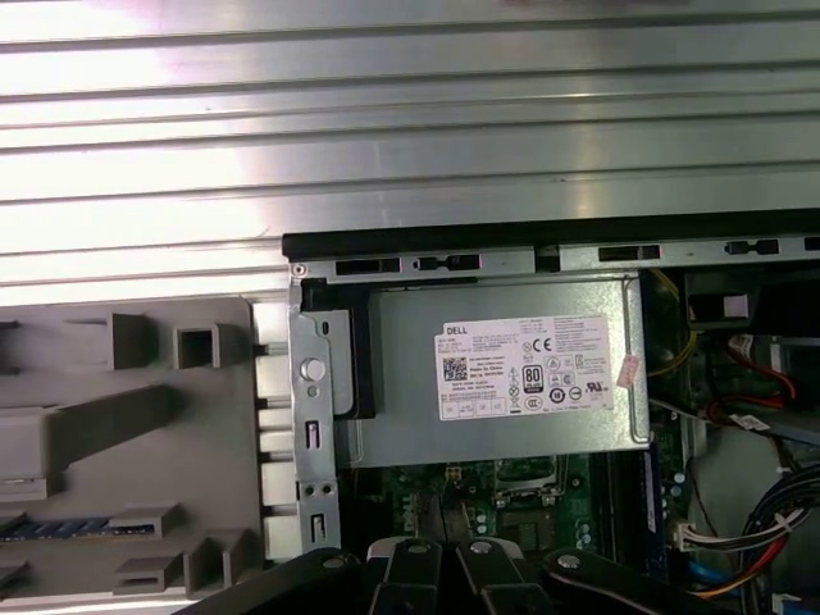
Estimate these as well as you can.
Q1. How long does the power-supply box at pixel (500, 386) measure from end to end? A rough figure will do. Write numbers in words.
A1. Twelve centimetres

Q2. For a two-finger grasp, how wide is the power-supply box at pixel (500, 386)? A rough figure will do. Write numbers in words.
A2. Eight centimetres

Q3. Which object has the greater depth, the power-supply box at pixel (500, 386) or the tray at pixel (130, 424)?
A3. The tray

